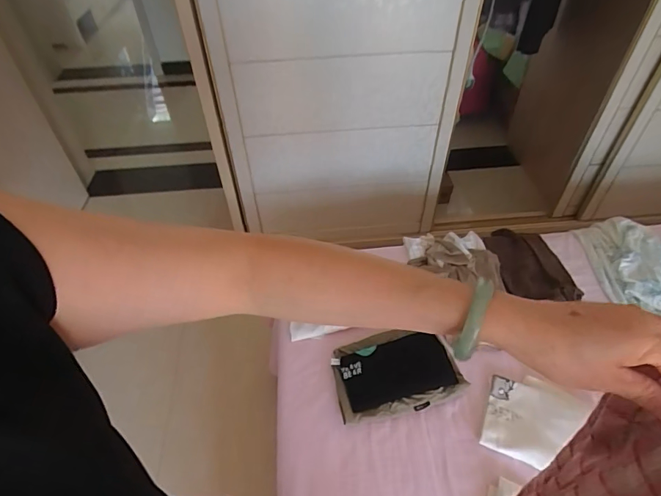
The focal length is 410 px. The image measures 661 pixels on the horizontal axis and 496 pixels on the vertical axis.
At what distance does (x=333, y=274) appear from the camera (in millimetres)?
322

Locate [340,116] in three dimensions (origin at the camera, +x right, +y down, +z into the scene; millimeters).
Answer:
(33, -452, 1413)

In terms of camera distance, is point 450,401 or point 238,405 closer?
point 450,401

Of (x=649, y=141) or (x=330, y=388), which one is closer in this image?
(x=330, y=388)

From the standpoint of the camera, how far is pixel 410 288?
12.33 inches

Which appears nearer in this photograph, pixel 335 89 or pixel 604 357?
pixel 604 357

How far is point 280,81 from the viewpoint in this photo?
1.303 metres

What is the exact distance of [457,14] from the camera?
1231 mm

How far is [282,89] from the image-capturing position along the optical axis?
132.1cm

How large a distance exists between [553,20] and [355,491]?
2315 millimetres

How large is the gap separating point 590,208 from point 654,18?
2.616 feet

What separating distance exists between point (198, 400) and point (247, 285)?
114.8 centimetres

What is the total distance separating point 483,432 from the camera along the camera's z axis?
87.6 cm

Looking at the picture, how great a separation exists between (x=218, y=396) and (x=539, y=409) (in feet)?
3.037

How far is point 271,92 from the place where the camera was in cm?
133.4

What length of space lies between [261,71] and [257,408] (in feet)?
3.465

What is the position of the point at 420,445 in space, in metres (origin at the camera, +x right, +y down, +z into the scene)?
(0.185, 0.409, 0.852)

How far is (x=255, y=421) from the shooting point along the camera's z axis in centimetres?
130.8

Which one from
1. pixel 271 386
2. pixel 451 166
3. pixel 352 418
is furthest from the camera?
pixel 451 166

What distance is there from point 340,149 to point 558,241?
2.583 ft

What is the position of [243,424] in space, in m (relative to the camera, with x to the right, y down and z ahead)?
(-0.275, 0.559, 1.306)

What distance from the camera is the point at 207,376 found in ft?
4.349

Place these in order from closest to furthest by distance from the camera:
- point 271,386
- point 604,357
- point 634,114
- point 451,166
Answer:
point 604,357 < point 271,386 < point 634,114 < point 451,166
